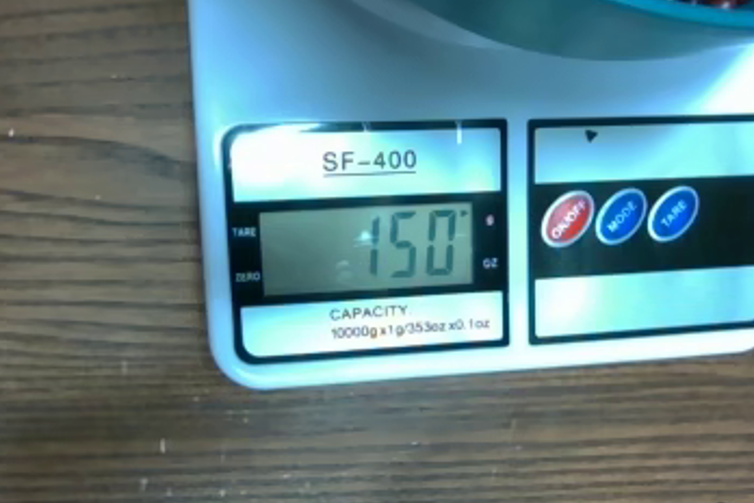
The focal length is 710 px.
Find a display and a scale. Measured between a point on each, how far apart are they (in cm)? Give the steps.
Display: at (380, 246), depth ≈ 17.1 cm
Scale: at (490, 207), depth ≈ 17.3 cm
Difference across the image ≈ 2.9 cm
Depth difference = 17.3 - 17.1 = 0.2 cm
Total distance = sqrt(difference across the image^2 + depth difference^2) = sqrt(2.9^2 + 0.2^2) = 2.9 cm
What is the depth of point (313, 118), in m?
0.165
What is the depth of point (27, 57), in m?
0.176
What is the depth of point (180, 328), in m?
0.182
